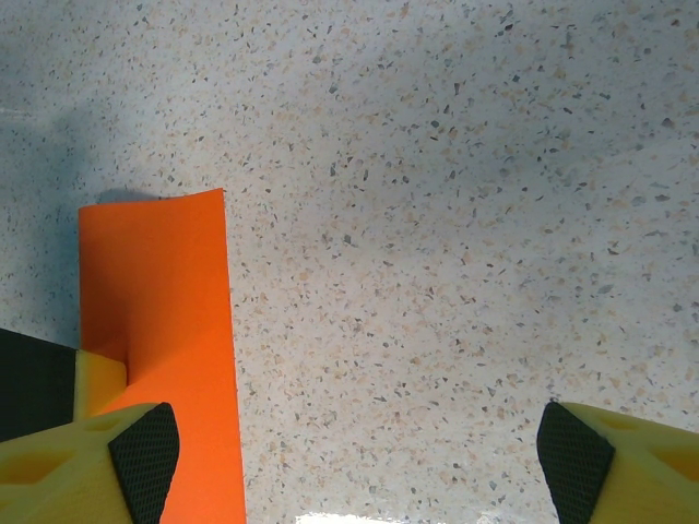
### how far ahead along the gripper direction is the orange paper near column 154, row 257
14.1 cm

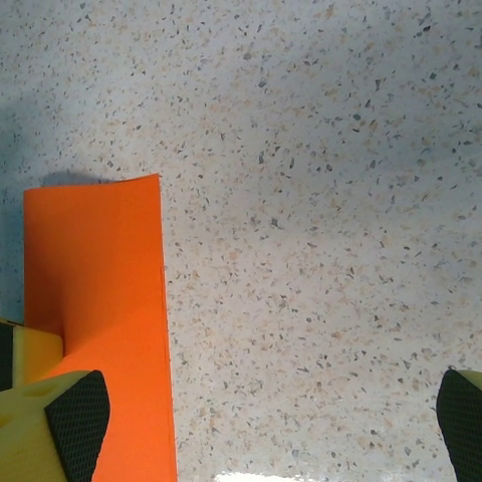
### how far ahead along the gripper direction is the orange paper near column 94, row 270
12.8 cm

